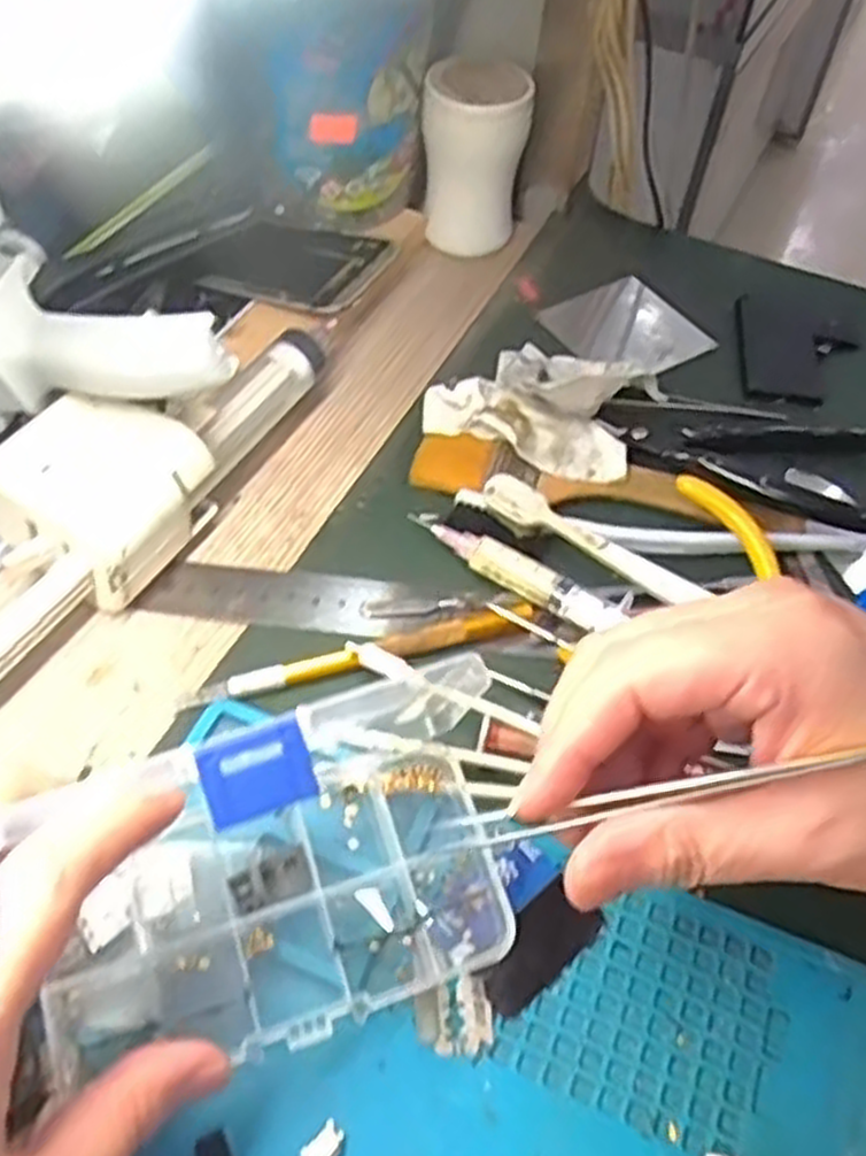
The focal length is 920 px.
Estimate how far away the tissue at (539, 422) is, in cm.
41.4
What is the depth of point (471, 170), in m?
0.455
